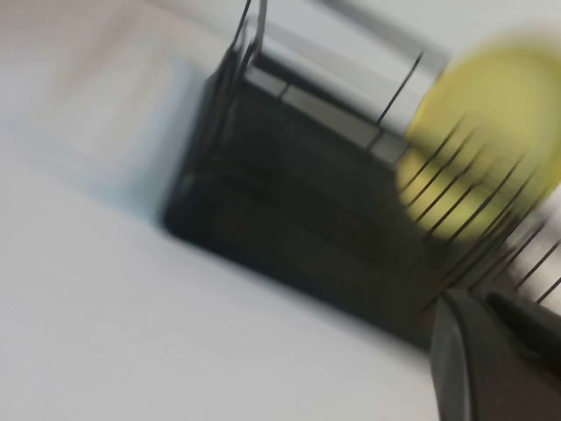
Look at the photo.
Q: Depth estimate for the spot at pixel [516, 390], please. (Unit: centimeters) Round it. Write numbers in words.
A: Seven centimetres.
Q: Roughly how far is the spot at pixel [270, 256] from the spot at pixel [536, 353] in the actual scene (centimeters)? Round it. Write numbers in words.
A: Thirty centimetres.
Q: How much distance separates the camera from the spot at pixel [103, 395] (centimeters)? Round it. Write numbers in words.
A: Twenty-six centimetres.
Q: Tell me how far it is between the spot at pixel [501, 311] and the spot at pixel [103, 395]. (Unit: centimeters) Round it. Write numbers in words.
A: Twenty-one centimetres.
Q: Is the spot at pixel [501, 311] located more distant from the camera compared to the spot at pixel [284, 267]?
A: No.
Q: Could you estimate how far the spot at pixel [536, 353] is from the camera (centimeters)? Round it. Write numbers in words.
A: Eight centimetres.
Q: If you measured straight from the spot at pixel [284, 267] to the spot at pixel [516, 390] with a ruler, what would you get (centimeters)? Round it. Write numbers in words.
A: Thirty-two centimetres.
